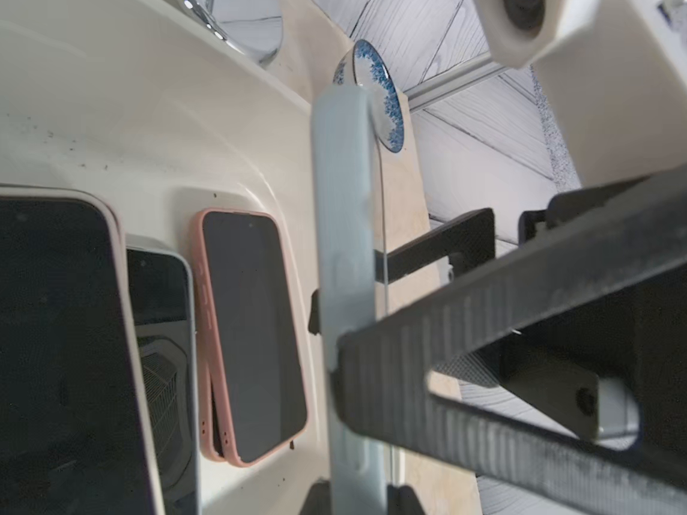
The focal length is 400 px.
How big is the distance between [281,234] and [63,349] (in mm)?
186

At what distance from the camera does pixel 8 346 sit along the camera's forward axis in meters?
0.135

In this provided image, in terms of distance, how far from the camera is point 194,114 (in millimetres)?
251

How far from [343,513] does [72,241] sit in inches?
5.55

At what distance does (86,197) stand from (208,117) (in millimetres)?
114

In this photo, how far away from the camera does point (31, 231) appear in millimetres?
146

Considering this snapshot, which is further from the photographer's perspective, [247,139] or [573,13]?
[247,139]

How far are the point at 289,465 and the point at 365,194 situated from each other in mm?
274

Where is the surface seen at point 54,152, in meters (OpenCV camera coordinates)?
(-0.140, -0.048, 0.198)

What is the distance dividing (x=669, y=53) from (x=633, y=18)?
1.1 centimetres

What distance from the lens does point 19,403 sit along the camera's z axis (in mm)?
134

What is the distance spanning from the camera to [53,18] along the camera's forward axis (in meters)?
0.160

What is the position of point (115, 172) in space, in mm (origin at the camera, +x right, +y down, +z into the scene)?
(-125, -43, 224)

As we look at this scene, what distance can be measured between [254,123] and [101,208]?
0.419 ft

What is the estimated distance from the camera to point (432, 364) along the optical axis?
70 millimetres

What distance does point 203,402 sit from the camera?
24.2cm

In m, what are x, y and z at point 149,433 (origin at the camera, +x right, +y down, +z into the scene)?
(-0.080, 0.069, 0.167)

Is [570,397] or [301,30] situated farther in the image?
[301,30]

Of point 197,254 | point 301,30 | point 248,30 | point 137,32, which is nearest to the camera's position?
point 137,32

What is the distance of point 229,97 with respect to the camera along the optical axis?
9.66 inches

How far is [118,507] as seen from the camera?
15.0cm

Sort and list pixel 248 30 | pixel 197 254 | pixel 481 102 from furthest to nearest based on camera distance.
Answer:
pixel 481 102
pixel 248 30
pixel 197 254
